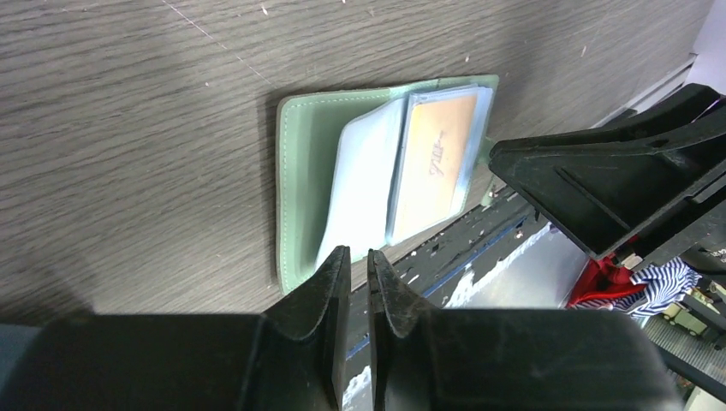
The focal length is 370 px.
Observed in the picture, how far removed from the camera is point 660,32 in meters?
0.398

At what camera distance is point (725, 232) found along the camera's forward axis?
182mm

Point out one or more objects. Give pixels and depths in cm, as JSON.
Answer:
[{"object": "orange credit card", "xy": [437, 163], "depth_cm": 22.4}]

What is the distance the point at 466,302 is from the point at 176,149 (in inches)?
13.06

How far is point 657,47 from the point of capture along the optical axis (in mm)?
416

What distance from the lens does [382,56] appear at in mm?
172

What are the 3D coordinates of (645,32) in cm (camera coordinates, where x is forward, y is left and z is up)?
(37.1, -28.7, 17.8)

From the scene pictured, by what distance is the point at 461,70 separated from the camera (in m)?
0.213

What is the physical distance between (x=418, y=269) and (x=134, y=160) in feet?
0.710

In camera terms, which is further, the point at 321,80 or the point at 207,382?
the point at 321,80

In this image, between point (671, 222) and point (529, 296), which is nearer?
point (671, 222)

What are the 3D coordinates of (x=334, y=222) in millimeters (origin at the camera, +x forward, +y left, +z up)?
(189, 14, -7)

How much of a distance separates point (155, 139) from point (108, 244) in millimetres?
42

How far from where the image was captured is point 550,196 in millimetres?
214

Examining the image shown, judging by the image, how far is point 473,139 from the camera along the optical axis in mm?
239

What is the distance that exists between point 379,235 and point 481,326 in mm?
191

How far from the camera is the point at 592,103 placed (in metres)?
0.368

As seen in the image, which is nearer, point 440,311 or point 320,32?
point 440,311
